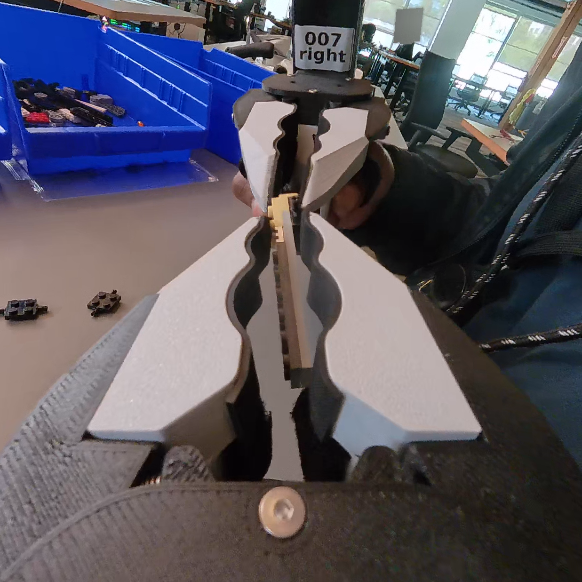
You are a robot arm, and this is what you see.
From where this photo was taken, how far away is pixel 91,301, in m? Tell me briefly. About 0.260 meters.
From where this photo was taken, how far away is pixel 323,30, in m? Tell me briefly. About 0.229 meters.
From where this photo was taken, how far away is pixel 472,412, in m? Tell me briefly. About 0.070 meters.
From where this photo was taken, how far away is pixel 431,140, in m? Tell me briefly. About 2.963 meters.
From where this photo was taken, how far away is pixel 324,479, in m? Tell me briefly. About 0.217 meters.
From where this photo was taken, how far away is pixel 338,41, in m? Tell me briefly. About 0.233 meters.
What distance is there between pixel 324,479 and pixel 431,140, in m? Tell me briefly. approx 3.247 meters
